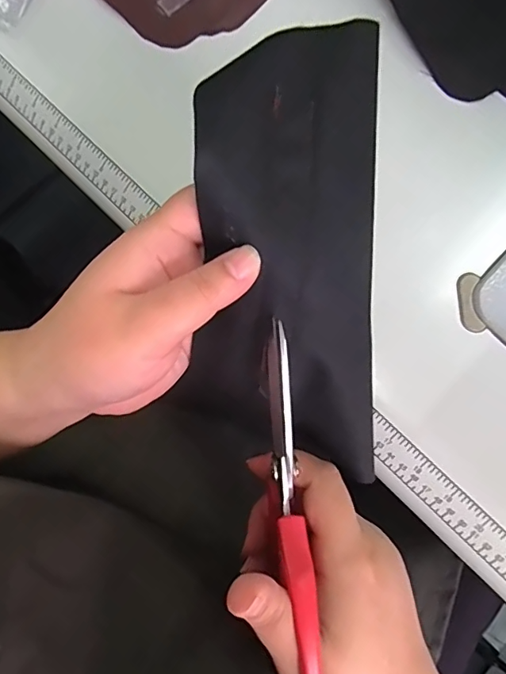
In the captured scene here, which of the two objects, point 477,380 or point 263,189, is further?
point 477,380

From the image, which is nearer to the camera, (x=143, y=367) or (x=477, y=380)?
(x=143, y=367)

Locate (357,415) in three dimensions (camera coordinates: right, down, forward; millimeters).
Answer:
(52, 39, 244)

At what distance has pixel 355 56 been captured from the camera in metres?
0.201

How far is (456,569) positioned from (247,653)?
268 mm

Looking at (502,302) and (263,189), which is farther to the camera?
(502,302)

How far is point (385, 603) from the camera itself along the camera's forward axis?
220 mm

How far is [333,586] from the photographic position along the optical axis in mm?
212

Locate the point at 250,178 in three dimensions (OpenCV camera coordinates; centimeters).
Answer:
(-0.1, -6.1, 18.9)

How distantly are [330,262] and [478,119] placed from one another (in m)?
0.248

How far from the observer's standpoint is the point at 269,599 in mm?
191

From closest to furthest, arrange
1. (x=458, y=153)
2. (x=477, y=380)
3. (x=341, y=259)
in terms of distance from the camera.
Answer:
(x=341, y=259) → (x=477, y=380) → (x=458, y=153)

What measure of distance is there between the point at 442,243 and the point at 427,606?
0.982ft

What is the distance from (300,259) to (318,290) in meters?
0.016

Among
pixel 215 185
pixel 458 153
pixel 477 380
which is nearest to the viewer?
pixel 215 185

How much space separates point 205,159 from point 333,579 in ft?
0.597

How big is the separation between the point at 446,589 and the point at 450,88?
406 millimetres

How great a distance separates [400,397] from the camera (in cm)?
32.6

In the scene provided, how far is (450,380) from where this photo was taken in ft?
1.071

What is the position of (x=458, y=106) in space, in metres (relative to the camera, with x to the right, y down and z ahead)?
(0.155, -0.174, 0.371)

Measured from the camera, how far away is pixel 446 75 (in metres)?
0.375

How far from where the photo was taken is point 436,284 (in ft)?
1.114

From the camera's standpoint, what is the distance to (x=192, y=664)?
0.212 m
